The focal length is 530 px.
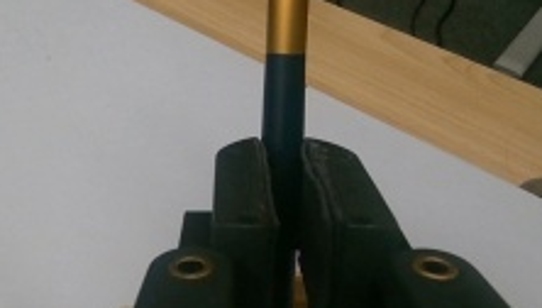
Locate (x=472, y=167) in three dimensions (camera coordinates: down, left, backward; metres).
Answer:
(0.007, -0.100, -0.273)

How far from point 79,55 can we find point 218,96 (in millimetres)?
97

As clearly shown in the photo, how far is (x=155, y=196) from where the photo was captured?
0.261 metres

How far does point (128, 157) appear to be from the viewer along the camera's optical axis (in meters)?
0.276

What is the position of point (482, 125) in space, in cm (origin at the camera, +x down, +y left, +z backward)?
(-1.6, -12.3, -31.9)

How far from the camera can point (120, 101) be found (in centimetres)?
30.2

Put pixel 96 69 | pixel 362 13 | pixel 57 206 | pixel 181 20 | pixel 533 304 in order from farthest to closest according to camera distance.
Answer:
pixel 362 13 → pixel 181 20 → pixel 96 69 → pixel 57 206 → pixel 533 304

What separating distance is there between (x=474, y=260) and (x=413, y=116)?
10.8cm

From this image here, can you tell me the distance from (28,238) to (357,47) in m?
0.236

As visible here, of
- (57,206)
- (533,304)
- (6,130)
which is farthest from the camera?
(6,130)

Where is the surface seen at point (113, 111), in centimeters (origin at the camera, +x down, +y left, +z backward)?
(-2.4, 9.0, -29.7)

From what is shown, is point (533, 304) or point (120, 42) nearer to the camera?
point (533, 304)

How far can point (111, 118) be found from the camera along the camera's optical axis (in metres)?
0.293

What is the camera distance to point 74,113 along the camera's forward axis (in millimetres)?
296

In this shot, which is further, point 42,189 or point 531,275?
point 42,189

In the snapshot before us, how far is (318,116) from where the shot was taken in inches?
11.57

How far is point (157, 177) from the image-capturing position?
268 millimetres

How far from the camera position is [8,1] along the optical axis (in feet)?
1.184

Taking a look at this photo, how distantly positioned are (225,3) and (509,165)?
0.721 ft

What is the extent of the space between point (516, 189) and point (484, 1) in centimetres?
137.2

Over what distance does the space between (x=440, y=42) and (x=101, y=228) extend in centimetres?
127.8

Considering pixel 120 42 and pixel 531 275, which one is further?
pixel 120 42

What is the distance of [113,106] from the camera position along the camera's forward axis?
29.9cm
